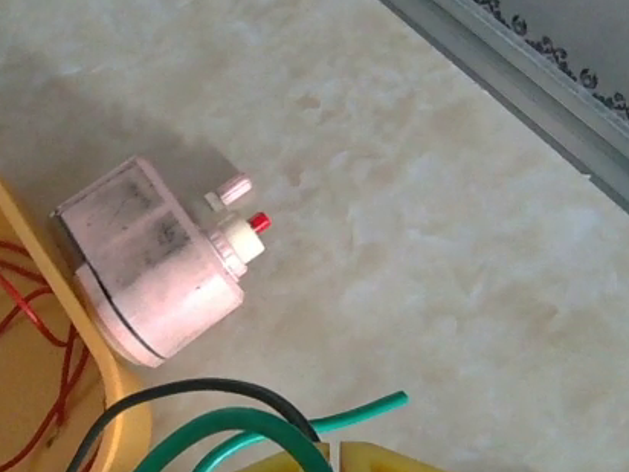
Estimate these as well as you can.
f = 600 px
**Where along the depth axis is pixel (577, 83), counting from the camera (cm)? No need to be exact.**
The depth is 38 centimetres.

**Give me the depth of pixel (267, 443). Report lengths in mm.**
Maybe 289 millimetres.

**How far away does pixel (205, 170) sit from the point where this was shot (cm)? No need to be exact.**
35 centimetres, roughly.

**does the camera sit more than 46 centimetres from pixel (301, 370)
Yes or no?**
No.

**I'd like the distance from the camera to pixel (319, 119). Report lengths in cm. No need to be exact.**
I'd estimate 35 centimetres.

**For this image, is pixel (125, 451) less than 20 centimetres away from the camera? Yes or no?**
No.

